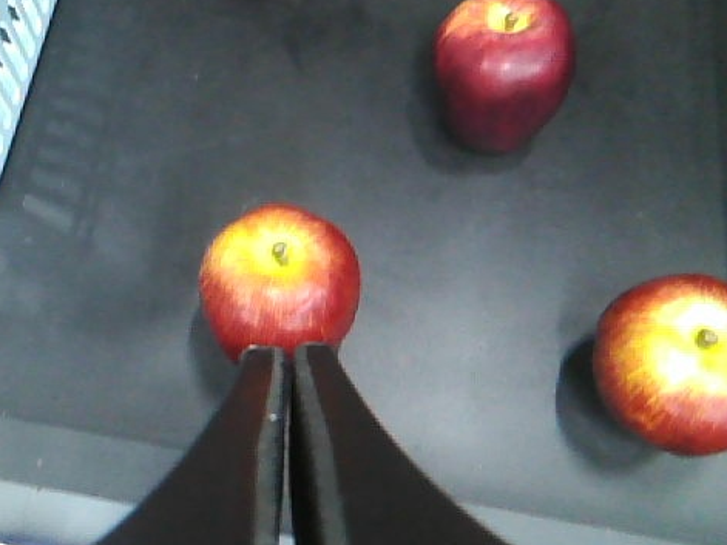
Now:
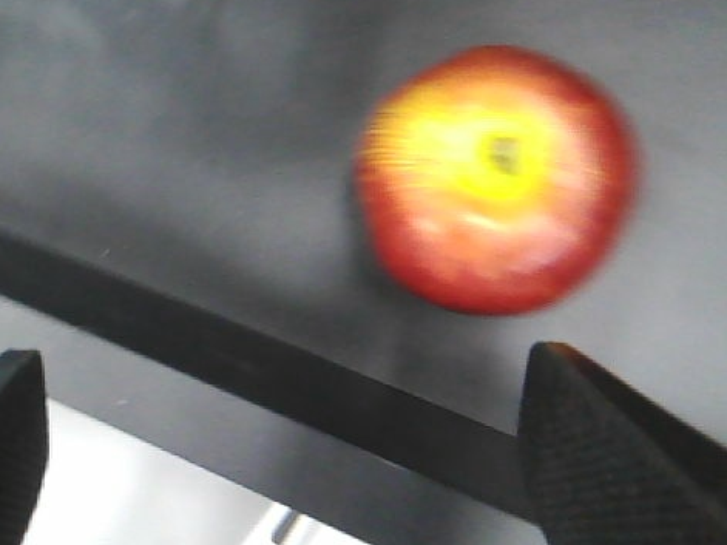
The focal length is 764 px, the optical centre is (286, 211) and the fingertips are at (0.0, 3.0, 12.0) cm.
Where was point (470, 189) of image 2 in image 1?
[262, 271]
